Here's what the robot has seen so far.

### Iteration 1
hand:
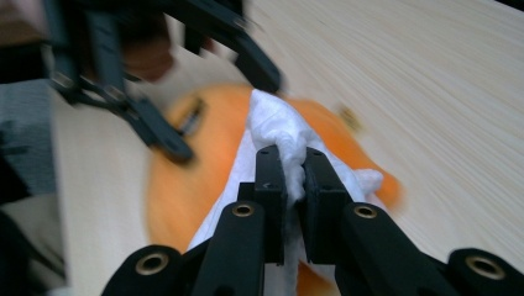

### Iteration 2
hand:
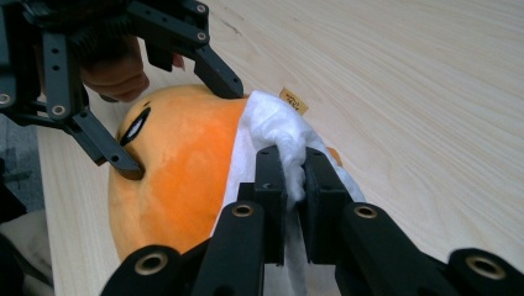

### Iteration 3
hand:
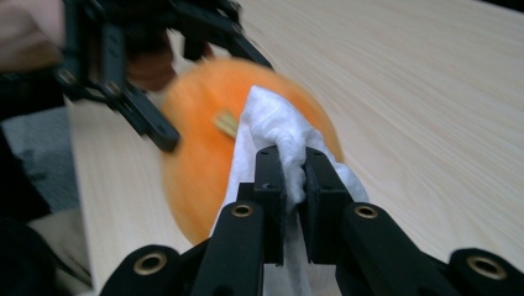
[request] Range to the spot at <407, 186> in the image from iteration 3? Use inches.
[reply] 8.6 inches
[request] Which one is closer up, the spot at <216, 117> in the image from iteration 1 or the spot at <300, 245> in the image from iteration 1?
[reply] The spot at <300, 245> in the image from iteration 1
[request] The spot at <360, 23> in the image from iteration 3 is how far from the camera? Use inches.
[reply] 16.0 inches
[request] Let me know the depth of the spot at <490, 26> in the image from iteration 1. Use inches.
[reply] 13.9 inches
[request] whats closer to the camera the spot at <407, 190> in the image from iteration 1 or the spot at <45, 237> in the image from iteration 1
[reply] The spot at <407, 190> in the image from iteration 1
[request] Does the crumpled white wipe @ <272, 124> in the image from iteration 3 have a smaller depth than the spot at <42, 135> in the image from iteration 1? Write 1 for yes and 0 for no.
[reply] 1
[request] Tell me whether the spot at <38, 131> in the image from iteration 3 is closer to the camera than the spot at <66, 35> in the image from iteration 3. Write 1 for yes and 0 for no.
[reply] 0
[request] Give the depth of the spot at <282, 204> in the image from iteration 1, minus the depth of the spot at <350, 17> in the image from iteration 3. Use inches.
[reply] -13.7 inches
